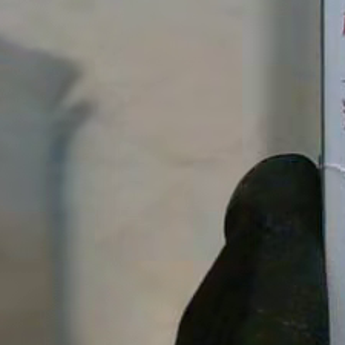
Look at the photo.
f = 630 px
Q1. Now find how far the spot at column 122, row 305 is from the spot at column 98, row 270. Report lengths in millimeters. Digits only.
A1. 33

Q2. What's the camera's distance to the spot at column 98, row 270? Report lengths in millimeters. Digits only.
A2. 391

Q3. How far is the spot at column 122, row 305 from where the picture was taken? Report lengths in millimeters. Digits only.
A3. 367

Q4. How far does the spot at column 153, row 197 lie from the point of view of this shot? Report lengths in millimeters. Digits only.
A4. 432

Q5. From this vantage point, how far off is the spot at column 0, row 178? Report lengths in millimeters. Digits only.
A5. 340

Q6. Depth check: which is nearer the camera, the spot at column 230, row 229 or the spot at column 102, row 167?
A6. spot at column 230, row 229

Q7. What distance is the spot at column 336, row 112 from the camera at? Report lengths in millimeters. Digits only.
A7. 77

